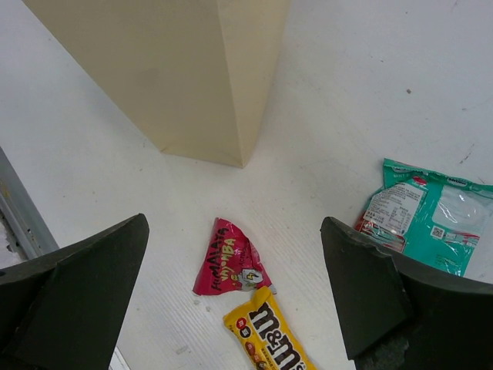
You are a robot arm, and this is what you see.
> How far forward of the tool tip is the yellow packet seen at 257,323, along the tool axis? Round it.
1 centimetre
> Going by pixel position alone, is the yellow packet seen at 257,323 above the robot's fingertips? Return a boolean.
false
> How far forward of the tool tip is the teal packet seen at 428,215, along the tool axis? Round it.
11 centimetres
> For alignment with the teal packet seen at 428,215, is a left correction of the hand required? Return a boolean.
false
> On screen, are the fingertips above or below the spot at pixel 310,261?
above
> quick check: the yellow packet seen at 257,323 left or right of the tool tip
right
